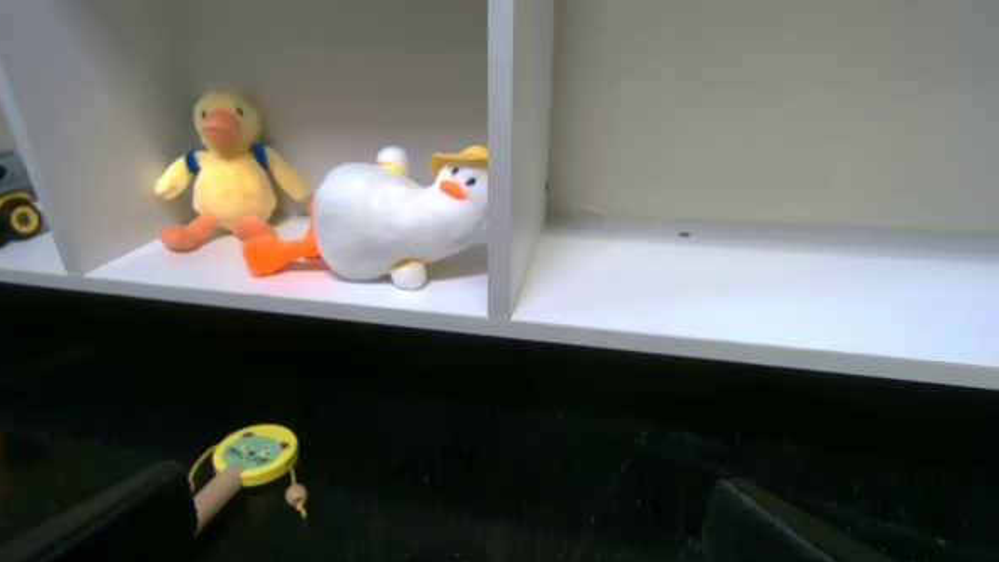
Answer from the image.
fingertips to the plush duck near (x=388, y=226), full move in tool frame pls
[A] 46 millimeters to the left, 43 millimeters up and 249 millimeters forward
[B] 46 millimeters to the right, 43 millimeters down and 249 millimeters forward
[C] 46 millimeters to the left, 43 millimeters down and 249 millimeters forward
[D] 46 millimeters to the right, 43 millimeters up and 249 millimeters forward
[C] 46 millimeters to the left, 43 millimeters down and 249 millimeters forward

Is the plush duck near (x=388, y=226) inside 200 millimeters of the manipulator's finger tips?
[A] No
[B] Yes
[A] No

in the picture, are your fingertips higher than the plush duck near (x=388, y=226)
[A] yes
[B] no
[B] no

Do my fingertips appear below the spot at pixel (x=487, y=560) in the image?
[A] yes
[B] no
[B] no

